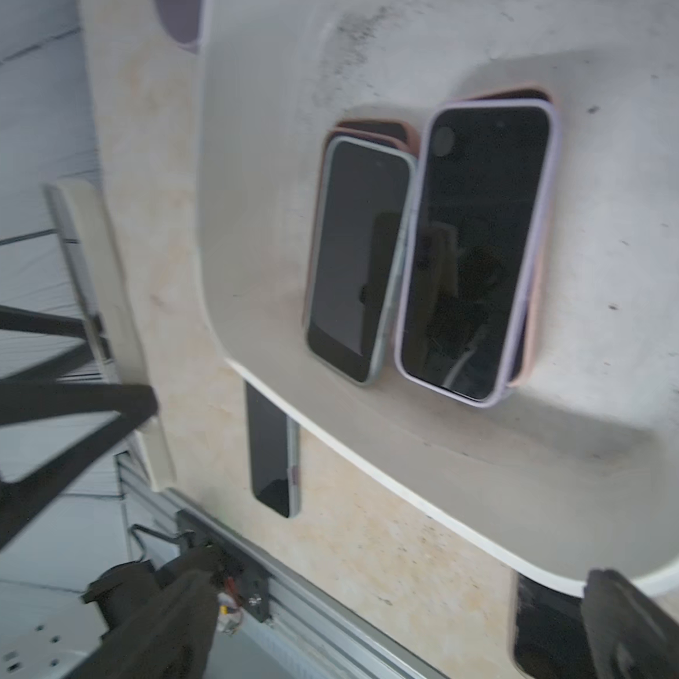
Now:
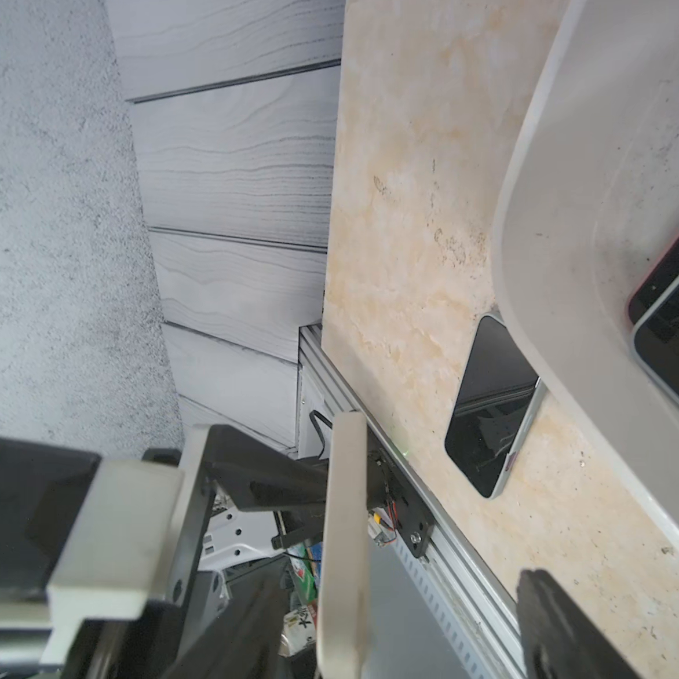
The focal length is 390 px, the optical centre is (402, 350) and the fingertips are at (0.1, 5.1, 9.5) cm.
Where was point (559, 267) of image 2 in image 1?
[258, 313]
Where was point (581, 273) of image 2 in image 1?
[272, 312]
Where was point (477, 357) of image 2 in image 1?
[251, 404]
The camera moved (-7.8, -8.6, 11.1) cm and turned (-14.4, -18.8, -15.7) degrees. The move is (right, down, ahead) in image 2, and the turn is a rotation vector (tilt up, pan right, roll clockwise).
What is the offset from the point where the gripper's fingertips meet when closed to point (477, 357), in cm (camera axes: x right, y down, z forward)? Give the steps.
Same point in image 1: (251, 404)
Lens distortion: small
Corrected for the turn = (251, 404) rotated by (14.4, 18.8, 15.7) degrees = (389, 282)
Shift in x = 389 − 477 = -88 px
Pixels from centre = 389 − 402 = -13 px
Depth = (focal length × move right − pixels from centre × move ahead) / shift = (390 × (-7.8) − (-13) × 11.1) / (-88) = (-3042 − (-144.3)) / (-88) = -2897.7 / (-88) = 32.9 cm
Right of the camera = (x − centre x) × depth / focal length = (477 − 402) × 32.9 / 390 = 6.3 cm
Down from the camera = (y − centre y) × depth / focal length = (357 − 350) × 32.9 / 390 = 0.6 cm
Offset = (right, down, depth) − fingertips = (6.3, 0.6, 32.9) − (0.1, 5.1, 9.5) = (6.2, -4.5, 23.4) cm
Is that point where the fingertips would close? no
